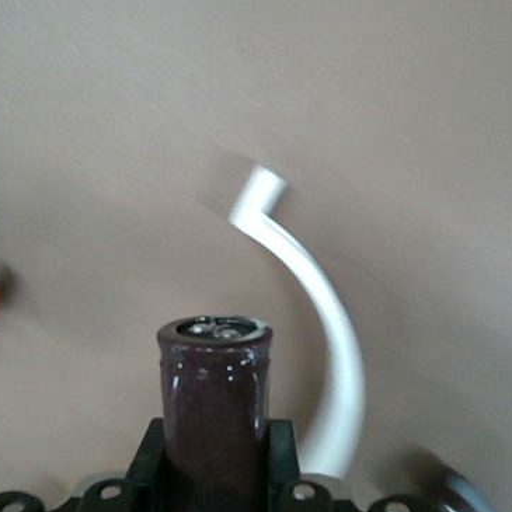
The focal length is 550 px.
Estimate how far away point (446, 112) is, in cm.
22.6
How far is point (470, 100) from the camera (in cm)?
22.5
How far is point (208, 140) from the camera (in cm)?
22.9
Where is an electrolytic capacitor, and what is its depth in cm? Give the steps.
Position in the image: (215, 460)
Endpoints: (164, 446), (268, 446)
Apparent size = 268 - 164 = 104 px
Physical size ≈ 2.6 cm
Depth = focal length · physical size / apparent size = 550 · 2.6 / 104 = 13.8 cm
